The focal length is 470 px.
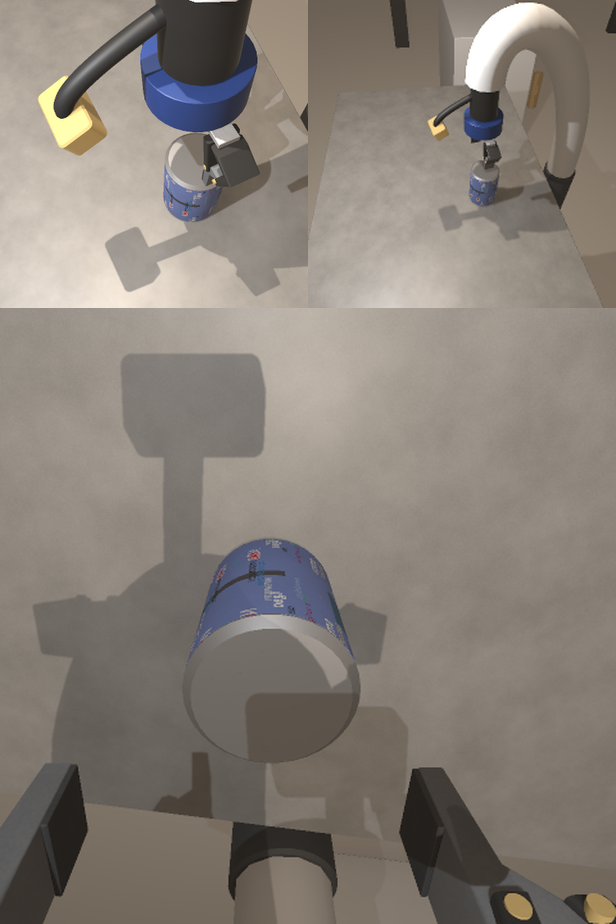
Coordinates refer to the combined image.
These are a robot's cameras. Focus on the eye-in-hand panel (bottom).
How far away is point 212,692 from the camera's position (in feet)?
0.610

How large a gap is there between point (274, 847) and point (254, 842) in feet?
0.064

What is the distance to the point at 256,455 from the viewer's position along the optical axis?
0.253 m

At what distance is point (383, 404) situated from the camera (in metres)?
0.247

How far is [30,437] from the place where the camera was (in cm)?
23.8

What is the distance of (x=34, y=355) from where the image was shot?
222 millimetres

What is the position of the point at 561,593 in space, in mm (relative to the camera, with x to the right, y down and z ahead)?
(156, -14, 304)

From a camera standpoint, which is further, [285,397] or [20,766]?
[20,766]

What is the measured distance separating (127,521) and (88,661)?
0.102m

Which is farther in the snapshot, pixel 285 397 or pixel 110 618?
pixel 110 618

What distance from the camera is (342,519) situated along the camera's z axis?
0.892ft

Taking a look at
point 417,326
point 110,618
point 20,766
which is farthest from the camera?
point 20,766

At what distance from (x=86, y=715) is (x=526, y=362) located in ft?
1.112

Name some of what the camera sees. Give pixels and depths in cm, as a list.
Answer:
- can (271, 657): 18.1 cm

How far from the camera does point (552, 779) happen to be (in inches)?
14.70

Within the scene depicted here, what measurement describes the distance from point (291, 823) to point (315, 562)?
0.747 feet

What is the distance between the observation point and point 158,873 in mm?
1554

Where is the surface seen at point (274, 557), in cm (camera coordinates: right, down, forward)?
(-1.7, -3.0, 23.9)
